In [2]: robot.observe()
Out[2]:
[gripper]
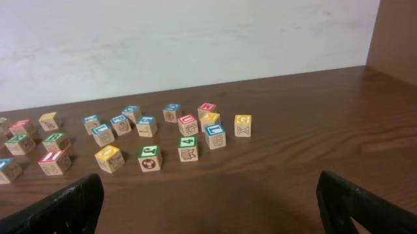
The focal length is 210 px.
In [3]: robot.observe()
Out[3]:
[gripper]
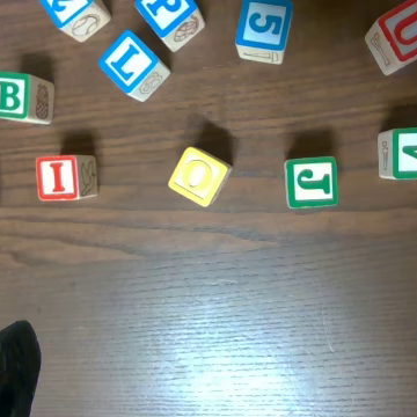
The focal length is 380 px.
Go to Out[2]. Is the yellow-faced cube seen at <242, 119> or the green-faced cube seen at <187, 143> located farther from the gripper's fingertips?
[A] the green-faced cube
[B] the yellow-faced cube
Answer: [B] the yellow-faced cube
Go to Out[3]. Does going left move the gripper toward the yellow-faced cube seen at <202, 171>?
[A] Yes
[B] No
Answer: [A] Yes
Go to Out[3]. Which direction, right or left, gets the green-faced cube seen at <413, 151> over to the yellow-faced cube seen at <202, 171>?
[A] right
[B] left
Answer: [B] left
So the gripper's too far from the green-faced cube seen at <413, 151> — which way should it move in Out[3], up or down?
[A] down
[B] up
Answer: [B] up
